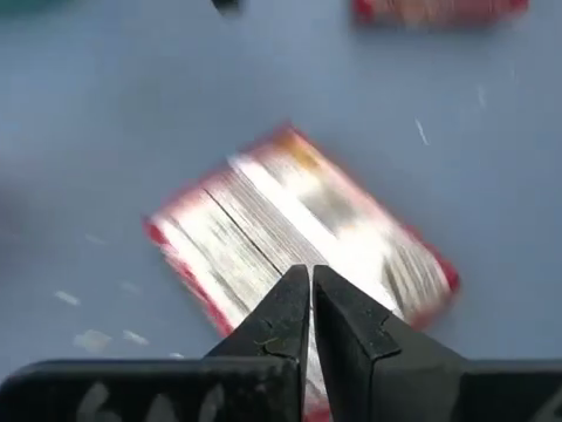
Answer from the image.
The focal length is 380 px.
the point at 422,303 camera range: 17 cm
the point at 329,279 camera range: 9 cm
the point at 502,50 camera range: 29 cm
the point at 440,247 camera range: 21 cm
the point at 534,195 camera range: 23 cm
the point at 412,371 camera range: 5 cm
